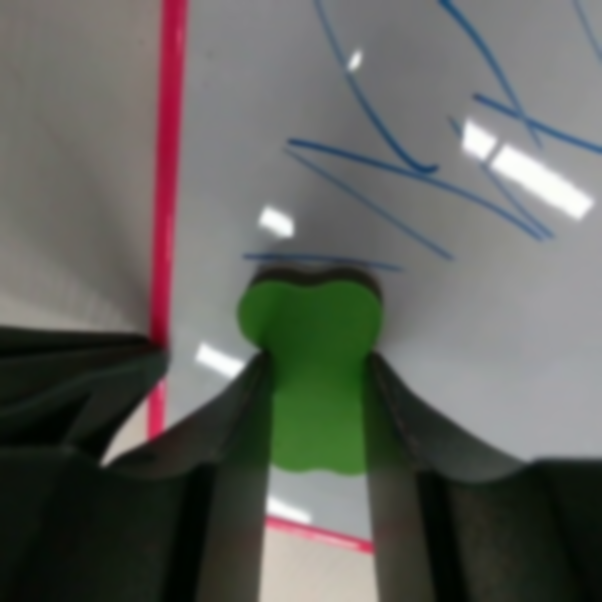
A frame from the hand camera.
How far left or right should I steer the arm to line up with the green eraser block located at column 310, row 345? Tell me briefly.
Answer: 0.002 metres left.
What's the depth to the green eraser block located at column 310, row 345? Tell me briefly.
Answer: That's 0.143 metres.
